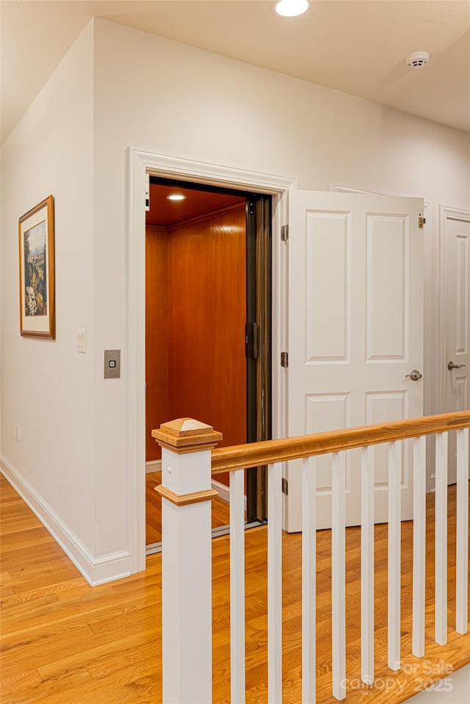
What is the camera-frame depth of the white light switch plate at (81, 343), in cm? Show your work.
Opposite edges: (81, 328), (81, 353)
Physical span parallel to the image plane ~ 12.2 cm
Span in the image = 353 - 328 = 25 px
Focal length ~ 530 px
Depth = focal length * physical span / span in the image = 530 * 12.2 / 25 = 258.6 cm
